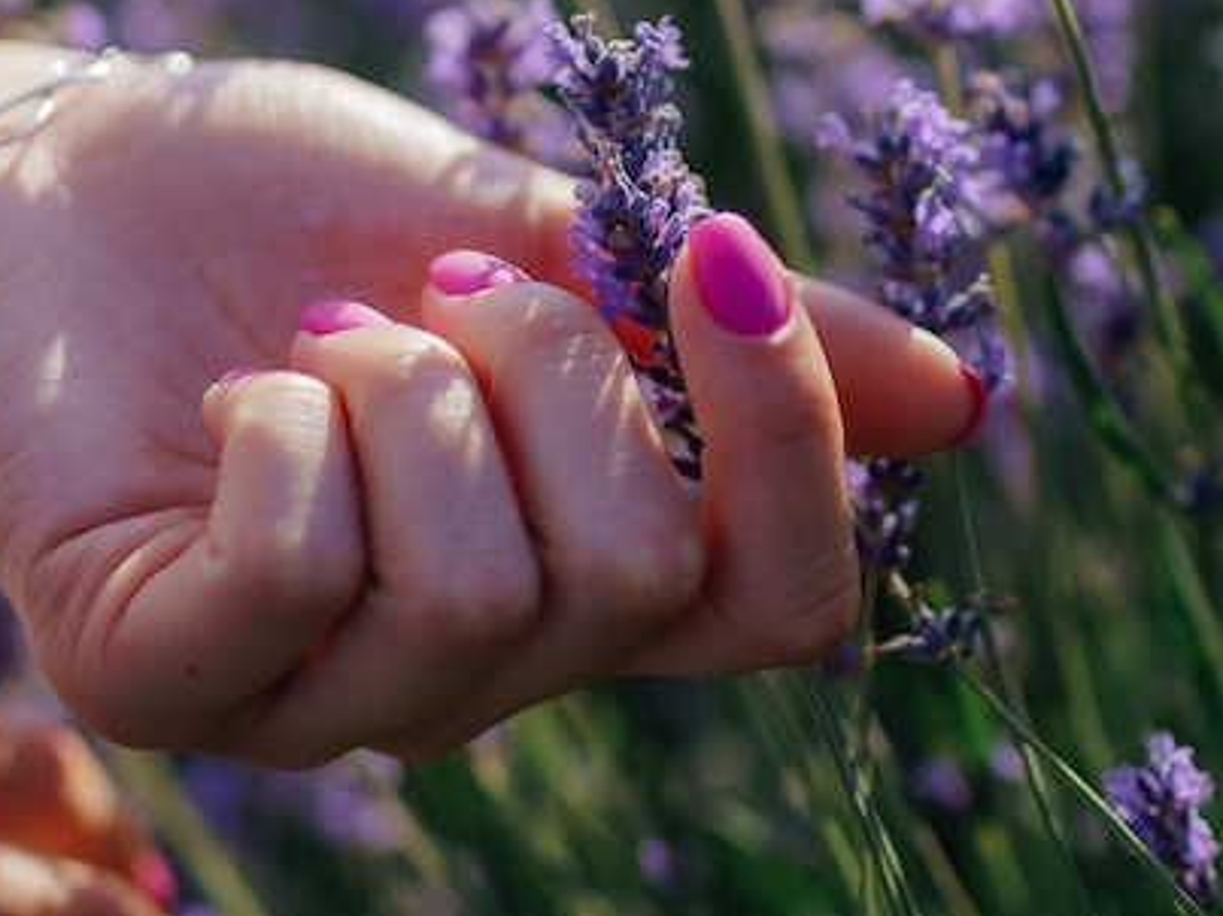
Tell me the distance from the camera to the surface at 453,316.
About 28.4 cm

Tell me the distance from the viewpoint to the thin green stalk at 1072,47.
About 29.7 cm

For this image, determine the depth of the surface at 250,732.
About 28.8 cm

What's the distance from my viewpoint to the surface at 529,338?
About 27.4 cm

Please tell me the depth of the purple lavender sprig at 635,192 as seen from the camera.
About 27.4 cm

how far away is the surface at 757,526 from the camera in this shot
About 26.9 cm

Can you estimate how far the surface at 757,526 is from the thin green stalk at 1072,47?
About 6.4 cm

